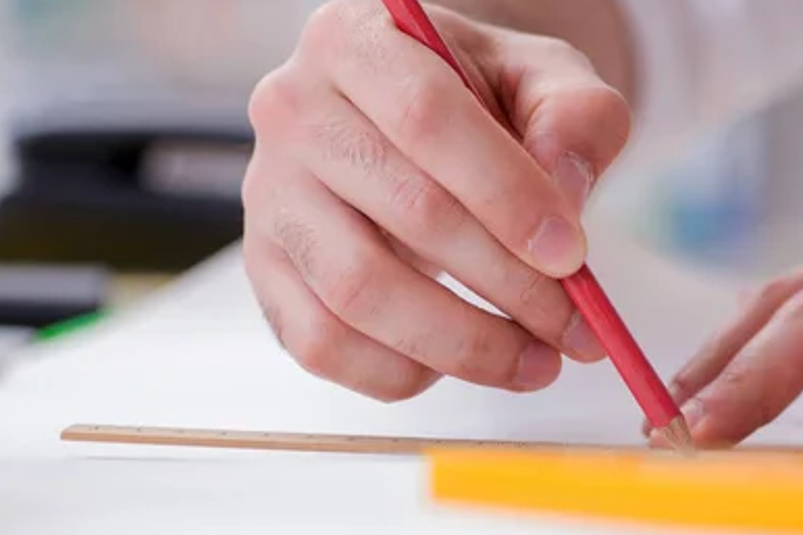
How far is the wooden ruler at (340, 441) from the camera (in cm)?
75.1
